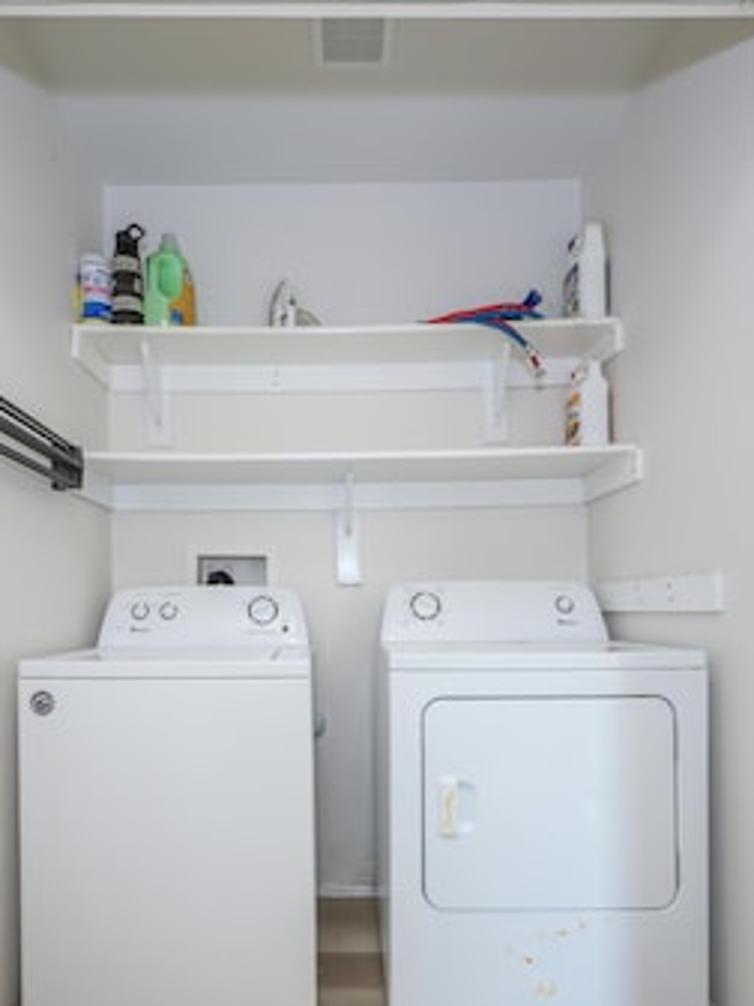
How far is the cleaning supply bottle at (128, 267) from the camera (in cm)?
212.9
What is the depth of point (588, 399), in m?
2.072
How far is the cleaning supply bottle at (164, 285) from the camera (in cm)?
214.3
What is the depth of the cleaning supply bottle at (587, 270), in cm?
208.2
